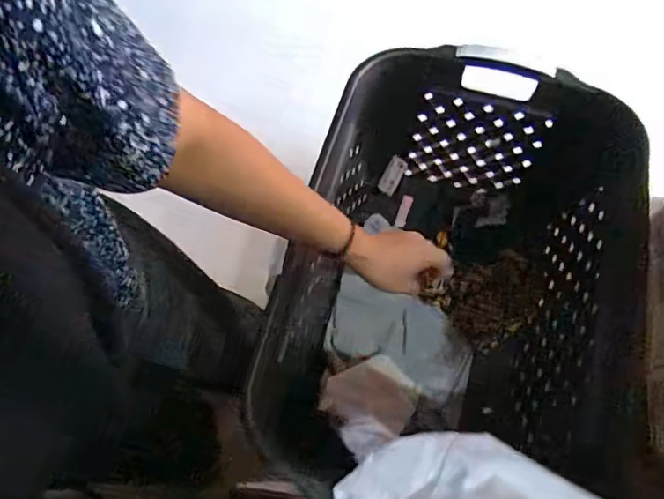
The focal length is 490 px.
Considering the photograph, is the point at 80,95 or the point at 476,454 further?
the point at 476,454

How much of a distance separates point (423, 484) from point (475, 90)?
50.8cm

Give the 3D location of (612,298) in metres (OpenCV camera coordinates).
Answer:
(0.354, 0.062, 0.625)

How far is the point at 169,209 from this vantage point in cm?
107.5

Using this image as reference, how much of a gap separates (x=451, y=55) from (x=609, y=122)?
0.228 metres

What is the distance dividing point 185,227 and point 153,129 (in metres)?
0.835

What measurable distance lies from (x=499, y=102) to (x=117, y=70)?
557 mm

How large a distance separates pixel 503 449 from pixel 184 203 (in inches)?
33.20

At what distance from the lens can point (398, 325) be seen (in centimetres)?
74.1

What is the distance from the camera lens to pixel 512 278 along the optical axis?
717mm

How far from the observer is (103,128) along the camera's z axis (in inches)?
10.03

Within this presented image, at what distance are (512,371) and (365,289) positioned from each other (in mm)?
238

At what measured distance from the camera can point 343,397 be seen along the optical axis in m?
0.676

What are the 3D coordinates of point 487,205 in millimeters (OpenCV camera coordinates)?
(265, -74, 845)

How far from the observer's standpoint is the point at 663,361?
564mm

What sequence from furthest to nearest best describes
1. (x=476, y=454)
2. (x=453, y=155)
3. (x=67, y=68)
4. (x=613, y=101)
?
(x=453, y=155), (x=613, y=101), (x=476, y=454), (x=67, y=68)

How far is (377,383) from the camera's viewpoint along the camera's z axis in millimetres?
688

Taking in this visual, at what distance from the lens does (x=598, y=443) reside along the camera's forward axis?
1.898ft

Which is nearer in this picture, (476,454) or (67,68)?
(67,68)

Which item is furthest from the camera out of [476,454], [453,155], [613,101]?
[453,155]

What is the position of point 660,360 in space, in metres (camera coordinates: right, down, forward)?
(0.376, 0.127, 0.567)

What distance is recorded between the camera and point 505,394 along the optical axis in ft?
2.285

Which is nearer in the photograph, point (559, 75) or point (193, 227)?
point (559, 75)
